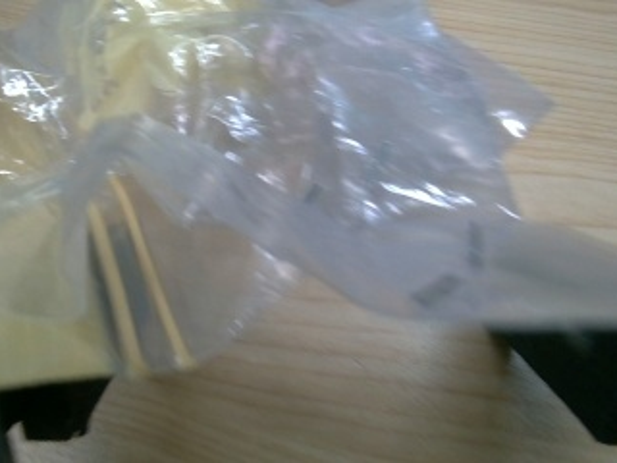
Work out how far pixel (83, 72) is from the camera's viewpoint. -> 11.2 cm
Checking: how far is pixel (488, 118) from my camera right now? -> 11.0 cm
Of pixel (463, 147) and pixel (348, 29), which sits deeper in the scene? -> pixel (348, 29)
